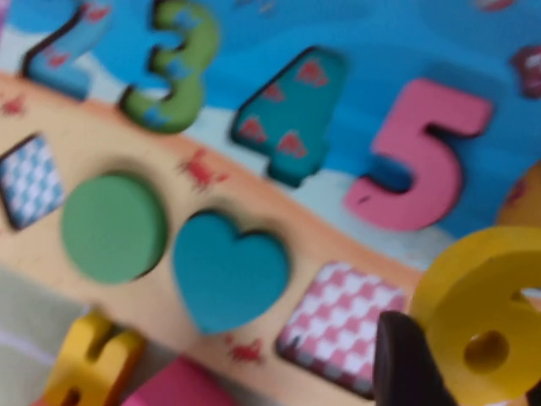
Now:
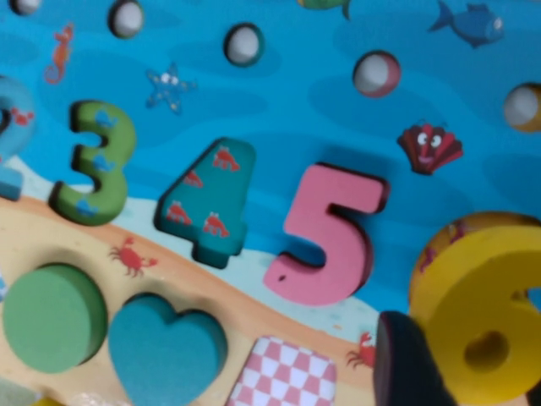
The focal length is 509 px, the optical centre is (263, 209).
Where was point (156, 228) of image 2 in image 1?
[230, 142]
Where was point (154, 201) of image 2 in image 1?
[230, 113]
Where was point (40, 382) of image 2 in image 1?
[91, 295]
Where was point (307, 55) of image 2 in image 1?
out of view
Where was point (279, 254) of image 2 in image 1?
[360, 176]
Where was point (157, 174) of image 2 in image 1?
[236, 84]
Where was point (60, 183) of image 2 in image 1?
[131, 88]
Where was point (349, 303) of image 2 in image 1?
[429, 232]
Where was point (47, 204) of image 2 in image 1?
[115, 109]
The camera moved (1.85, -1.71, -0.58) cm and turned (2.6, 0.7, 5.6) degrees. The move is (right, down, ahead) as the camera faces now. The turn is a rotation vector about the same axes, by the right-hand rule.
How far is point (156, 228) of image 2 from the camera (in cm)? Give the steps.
Same point in image 1: (230, 142)
Lens distortion: small
With the camera's turn undone = (230, 142) rotated by (-2.6, -0.7, -5.6) degrees = (219, 169)
Parallax in x = 219 - 156 = 63 px
Pixels from centre = 219 - 263 = -44 px
Depth = (focal length * move right - pixels from centre * move ahead) / parallax = (509 * 1.85 - (-44) * (-0.58)) / 63 = (941.65 - 25.52) / 63 = 916.13 / 63 = 14.5 cm
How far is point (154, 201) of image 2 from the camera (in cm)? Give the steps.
Same point in image 1: (230, 113)
Lens distortion: small
With the camera's turn undone = (230, 113) rotated by (-2.6, -0.7, -5.6) degrees = (216, 141)
Parallax in x = 216 - 154 = 62 px
Pixels from centre = 216 - 263 = -47 px
Depth = (focal length * move right - pixels from centre * move ahead) / parallax = (509 * 1.85 - (-47) * (-0.58)) / 62 = (941.65 - 27.26) / 62 = 914.39 / 62 = 14.7 cm
